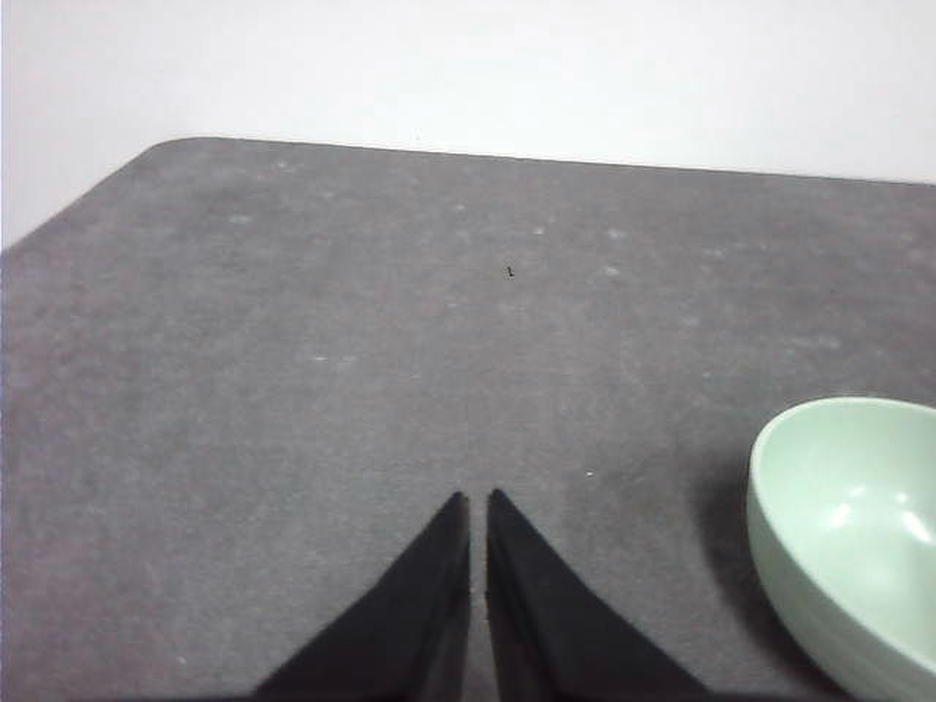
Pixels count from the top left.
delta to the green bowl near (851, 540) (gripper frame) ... right: 15.0 cm, down: 9.6 cm, forward: 12.2 cm
